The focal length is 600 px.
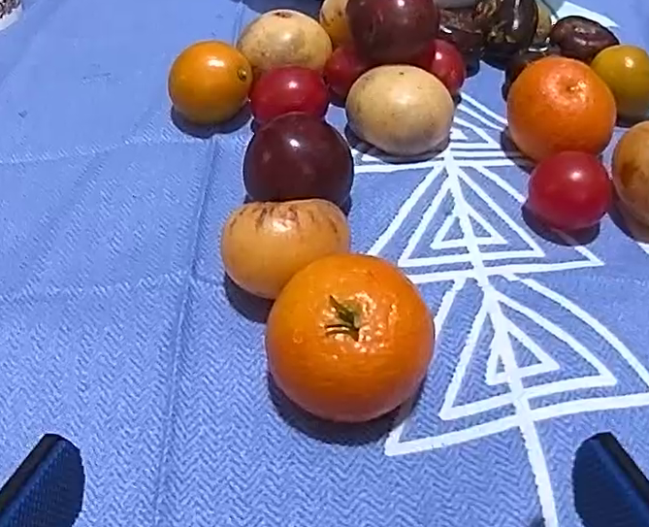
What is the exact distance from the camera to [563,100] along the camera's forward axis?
0.714 ft

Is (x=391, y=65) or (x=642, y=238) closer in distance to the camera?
(x=642, y=238)

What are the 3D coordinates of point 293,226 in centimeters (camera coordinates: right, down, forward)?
(-0.9, -1.1, 17.5)

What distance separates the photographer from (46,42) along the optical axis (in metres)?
0.338

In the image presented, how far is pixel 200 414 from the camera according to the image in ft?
0.544

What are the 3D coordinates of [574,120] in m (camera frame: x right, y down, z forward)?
(0.098, -0.056, 0.216)

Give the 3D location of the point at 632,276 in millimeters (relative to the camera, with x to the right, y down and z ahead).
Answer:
(111, 4, 195)

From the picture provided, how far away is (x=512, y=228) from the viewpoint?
0.717 ft

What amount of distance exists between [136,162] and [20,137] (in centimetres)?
7.4

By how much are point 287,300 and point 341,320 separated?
1.7cm

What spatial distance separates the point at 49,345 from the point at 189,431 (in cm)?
5.9

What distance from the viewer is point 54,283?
0.200 meters

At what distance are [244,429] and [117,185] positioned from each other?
12.5cm

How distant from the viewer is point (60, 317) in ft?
0.618

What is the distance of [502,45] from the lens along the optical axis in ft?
0.941

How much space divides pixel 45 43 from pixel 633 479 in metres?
0.384

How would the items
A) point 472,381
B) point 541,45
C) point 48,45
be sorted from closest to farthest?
point 472,381, point 541,45, point 48,45

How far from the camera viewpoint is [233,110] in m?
0.253

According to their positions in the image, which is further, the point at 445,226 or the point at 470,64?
the point at 470,64

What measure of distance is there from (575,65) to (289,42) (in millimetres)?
126

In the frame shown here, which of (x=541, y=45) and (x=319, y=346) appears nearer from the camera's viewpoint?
(x=319, y=346)

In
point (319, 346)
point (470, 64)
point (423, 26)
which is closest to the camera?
point (319, 346)

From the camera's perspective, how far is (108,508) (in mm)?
146
